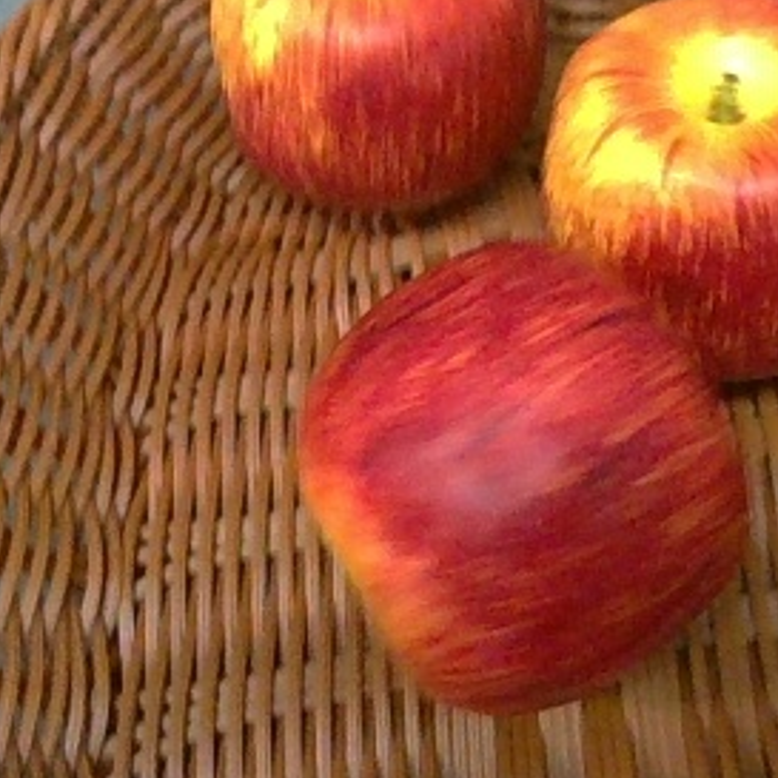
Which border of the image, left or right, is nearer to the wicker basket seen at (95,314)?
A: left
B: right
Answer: A
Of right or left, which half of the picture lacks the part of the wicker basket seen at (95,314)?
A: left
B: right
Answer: B
